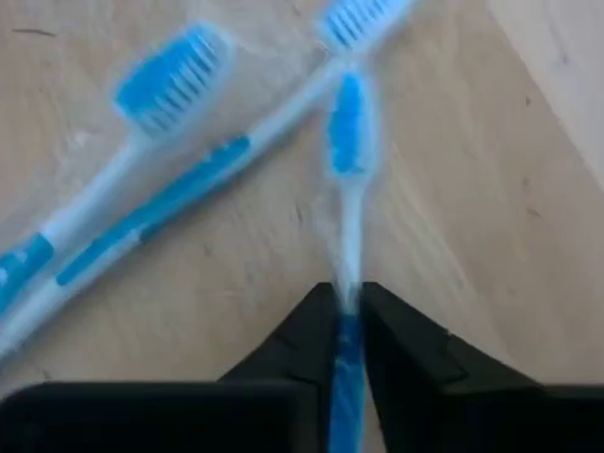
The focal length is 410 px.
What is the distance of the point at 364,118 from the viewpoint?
11.1 centimetres

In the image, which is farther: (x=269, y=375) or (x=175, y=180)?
(x=175, y=180)

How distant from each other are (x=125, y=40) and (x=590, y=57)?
0.136m

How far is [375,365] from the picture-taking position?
0.089 meters

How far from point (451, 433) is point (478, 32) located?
0.112 meters

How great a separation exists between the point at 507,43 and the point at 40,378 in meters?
0.153

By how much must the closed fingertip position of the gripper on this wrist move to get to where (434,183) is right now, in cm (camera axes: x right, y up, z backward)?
(2.4, 3.1, -0.1)

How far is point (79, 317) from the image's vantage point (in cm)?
9.6

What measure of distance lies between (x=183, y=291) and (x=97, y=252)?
0.87 inches

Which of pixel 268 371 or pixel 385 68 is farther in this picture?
pixel 385 68

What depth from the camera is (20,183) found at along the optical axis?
0.101 meters

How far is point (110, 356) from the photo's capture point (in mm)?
97

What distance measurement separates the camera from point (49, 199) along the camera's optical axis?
0.328 ft

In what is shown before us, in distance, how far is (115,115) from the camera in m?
0.106

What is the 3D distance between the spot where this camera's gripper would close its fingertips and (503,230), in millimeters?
47

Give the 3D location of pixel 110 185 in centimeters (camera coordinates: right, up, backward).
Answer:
(-4.8, 1.0, -10.1)

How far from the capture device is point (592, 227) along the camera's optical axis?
112 millimetres

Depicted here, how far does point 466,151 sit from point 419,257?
0.033 m

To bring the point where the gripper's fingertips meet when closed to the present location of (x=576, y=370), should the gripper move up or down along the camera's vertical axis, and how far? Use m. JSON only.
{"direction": "down", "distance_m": 0.019}

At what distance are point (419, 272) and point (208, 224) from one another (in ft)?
0.184

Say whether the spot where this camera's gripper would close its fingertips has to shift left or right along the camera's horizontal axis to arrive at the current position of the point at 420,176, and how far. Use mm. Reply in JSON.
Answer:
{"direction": "right", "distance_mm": 21}

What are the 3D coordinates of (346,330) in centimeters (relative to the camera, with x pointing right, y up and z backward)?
(1.1, -2.5, -9.7)

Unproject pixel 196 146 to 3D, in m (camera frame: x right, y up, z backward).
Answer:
(-0.027, 0.021, -0.106)

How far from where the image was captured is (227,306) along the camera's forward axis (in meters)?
0.101
